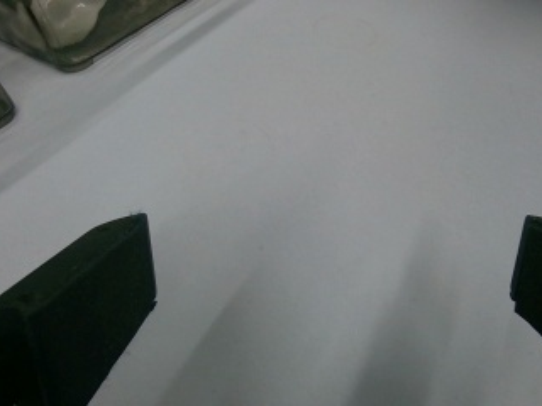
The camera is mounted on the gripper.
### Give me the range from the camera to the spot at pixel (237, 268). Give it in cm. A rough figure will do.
Close to 13 cm.

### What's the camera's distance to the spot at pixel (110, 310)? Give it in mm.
I'd say 74 mm.

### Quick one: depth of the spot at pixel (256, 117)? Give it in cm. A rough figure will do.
Close to 18 cm.

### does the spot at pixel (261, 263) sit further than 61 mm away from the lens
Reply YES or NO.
YES.

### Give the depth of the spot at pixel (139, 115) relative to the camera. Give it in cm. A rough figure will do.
Roughly 18 cm.

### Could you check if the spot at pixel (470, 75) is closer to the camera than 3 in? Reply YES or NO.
NO.

